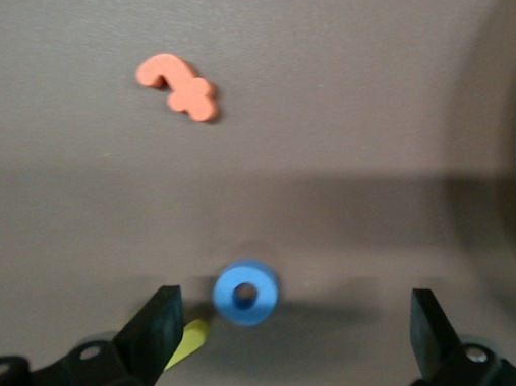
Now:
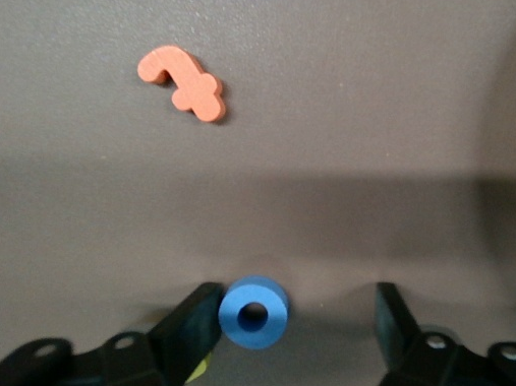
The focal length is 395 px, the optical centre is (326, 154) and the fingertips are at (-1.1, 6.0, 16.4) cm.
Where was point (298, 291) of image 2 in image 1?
[286, 273]
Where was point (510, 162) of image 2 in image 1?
[473, 157]
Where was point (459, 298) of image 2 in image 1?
[436, 283]
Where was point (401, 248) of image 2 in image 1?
[380, 238]
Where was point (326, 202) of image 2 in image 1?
[309, 194]
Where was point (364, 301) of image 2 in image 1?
[347, 283]
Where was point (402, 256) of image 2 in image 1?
[381, 246]
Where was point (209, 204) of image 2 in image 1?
[203, 196]
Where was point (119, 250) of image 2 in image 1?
[121, 239]
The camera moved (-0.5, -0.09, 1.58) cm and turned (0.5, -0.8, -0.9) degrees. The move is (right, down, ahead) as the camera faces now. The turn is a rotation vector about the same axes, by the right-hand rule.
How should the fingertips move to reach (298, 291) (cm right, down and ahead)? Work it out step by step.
Same point in image 1: (286, 273)
Lens distortion: small
With the camera's turn undone = (286, 273) rotated by (-0.5, 0.8, 0.9) degrees = (290, 276)
Parallax in y = 276 - 291 = -15 px
Pixels from centre = 276 - 154 = 122 px
Depth = (focal length * move down - pixels from centre * move ahead) / parallax = (395 * (-0.09) - 122 * 1.58) / (-15) = (-35.55 - 192.76) / (-15) = -228.31 / (-15) = 15.2 cm
Right of the camera = (x - centre x) * depth / focal length = (298 - 326) * 15.2 / 395 = -1.1 cm
Down from the camera = (y - centre y) * depth / focal length = (291 - 154) * 15.2 / 395 = 5.3 cm
Offset = (right, down, depth) - fingertips = (-1.1, 5.3, 15.2) - (-1.1, 6.0, 16.4) = (0.0, -0.7, -1.2) cm
If I closed now, would that point be between the fingertips? yes
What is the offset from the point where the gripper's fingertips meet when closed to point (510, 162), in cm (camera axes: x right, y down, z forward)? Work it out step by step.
Same point in image 1: (473, 157)
Lens distortion: small
With the camera's turn undone = (473, 157) rotated by (-0.5, 0.8, 0.9) degrees = (479, 163)
Parallax in x = 479 - 510 = -31 px
Pixels from centre = 479 - 326 = 153 px
Depth = (focal length * move right - pixels from centre * move ahead) / parallax = (395 * (-0.5) - 153 * 1.58) / (-31) = (-197.5 - 241.74) / (-31) = -439.24 / (-31) = 14.2 cm
Right of the camera = (x - centre x) * depth / focal length = (510 - 326) * 14.2 / 395 = 6.6 cm
Down from the camera = (y - centre y) * depth / focal length = (162 - 154) * 14.2 / 395 = 0.3 cm
Offset = (right, down, depth) - fingertips = (6.6, 0.3, 14.2) - (-1.1, 6.0, 16.4) = (7.7, -5.7, -2.2) cm
If I closed now, would that point be between the fingertips? no
